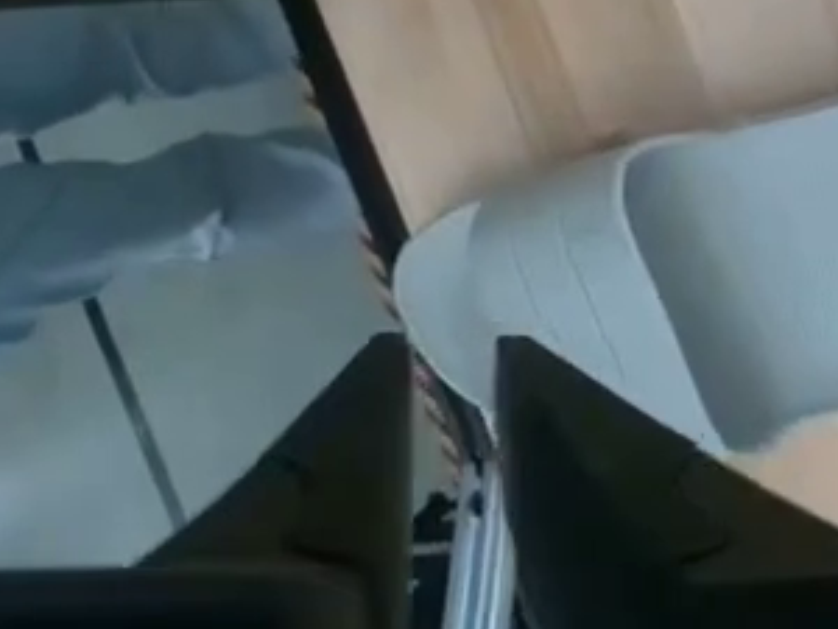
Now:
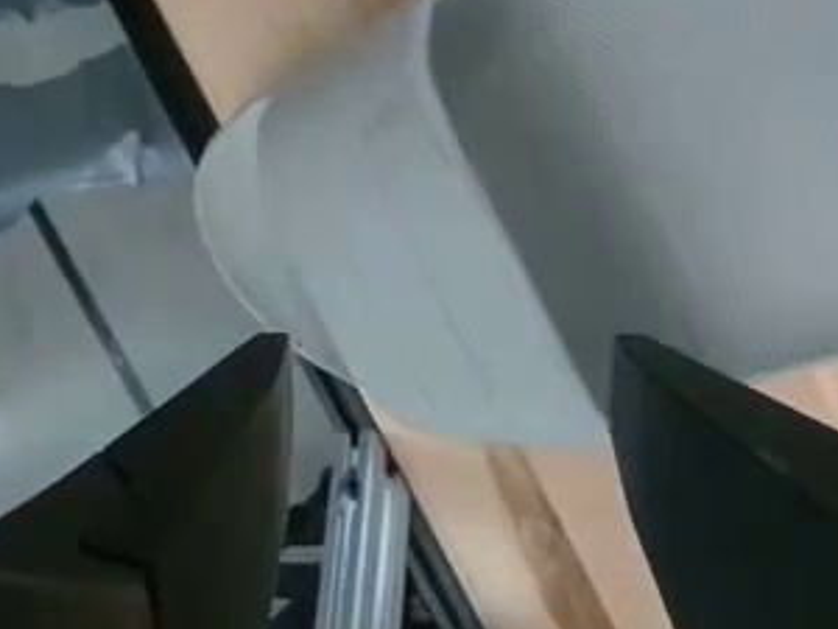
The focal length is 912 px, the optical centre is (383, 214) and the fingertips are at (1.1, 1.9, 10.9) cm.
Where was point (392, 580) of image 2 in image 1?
[505, 582]
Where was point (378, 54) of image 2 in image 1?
[583, 190]
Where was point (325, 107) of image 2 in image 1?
[535, 222]
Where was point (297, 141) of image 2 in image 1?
[520, 241]
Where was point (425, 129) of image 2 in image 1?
[621, 247]
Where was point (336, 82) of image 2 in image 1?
[545, 206]
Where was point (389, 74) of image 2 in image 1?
[592, 205]
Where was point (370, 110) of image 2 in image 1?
[574, 228]
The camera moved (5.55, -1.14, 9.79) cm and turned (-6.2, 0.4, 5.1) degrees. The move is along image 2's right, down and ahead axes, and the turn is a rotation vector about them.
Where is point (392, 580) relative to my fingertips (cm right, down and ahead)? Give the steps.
Same point in image 1: (505, 582)
Lens distortion: small
Without the rotation = (505, 582) rotated by (6.2, -0.4, -5.1) degrees = (521, 460)
Shift in x = 521 - 392 = 129 px
Pixels from centre = 521 - 383 = 138 px
Depth = (focal length × move right - pixels from centre × move ahead) / shift = (912 × 5.55 - 138 × 9.79) / 129 = (5061.6 - 1351.02) / 129 = 3710.58 / 129 = 28.8 cm
Right of the camera = (x - centre x) × depth / focal length = (392 - 383) × 28.8 / 912 = 0.3 cm
Down from the camera = (y - centre y) × depth / focal length = (580 - 214) × 28.8 / 912 = 11.6 cm
From the fingertips = (right, down, depth) - fingertips = (0.3, 11.6, 28.8) - (1.1, 1.9, 10.9) = (-0.8, 9.7, 17.9) cm
Between the fingers? no
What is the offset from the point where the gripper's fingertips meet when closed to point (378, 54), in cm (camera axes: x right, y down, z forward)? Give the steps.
Same point in image 1: (583, 190)
Lens distortion: small
Without the rotation = (583, 190) rotated by (6.2, -0.4, -5.1) degrees = (571, 73)
Shift in x = 571 - 378 = 193 px
Pixels from centre = 571 - 383 = 188 px
Depth = (focal length × move right - pixels from centre × move ahead) / shift = (912 × 5.55 - 188 × 9.79) / 193 = (5061.6 - 1840.52) / 193 = 3221.08 / 193 = 16.7 cm
Right of the camera = (x - centre x) × depth / focal length = (378 - 383) × 16.7 / 912 = -0.1 cm
Down from the camera = (y - centre y) × depth / focal length = (54 - 214) × 16.7 / 912 = -2.9 cm
From the fingertips = (right, down, depth) - fingertips = (-0.1, -2.9, 16.7) - (1.1, 1.9, 10.9) = (-1.2, -4.8, 5.8) cm
Between the fingers? no
